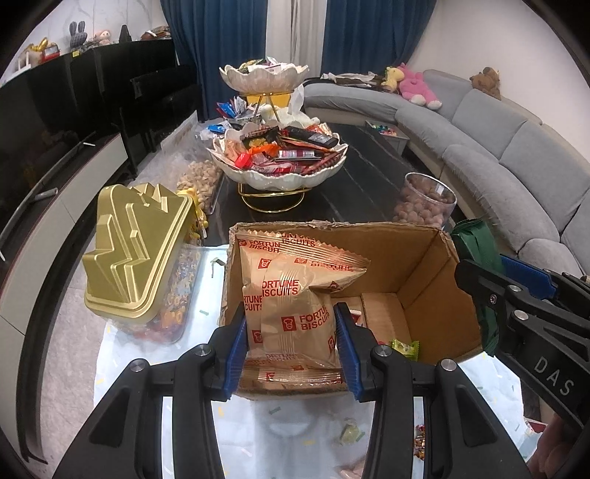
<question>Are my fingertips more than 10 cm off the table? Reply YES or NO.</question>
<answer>YES.</answer>
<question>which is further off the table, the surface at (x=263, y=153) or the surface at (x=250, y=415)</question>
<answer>surface at (x=263, y=153)</answer>
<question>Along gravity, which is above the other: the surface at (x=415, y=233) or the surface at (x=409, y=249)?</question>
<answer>surface at (x=415, y=233)</answer>
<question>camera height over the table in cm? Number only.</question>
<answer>29.7</answer>
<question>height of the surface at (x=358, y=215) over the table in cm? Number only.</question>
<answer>0.0</answer>
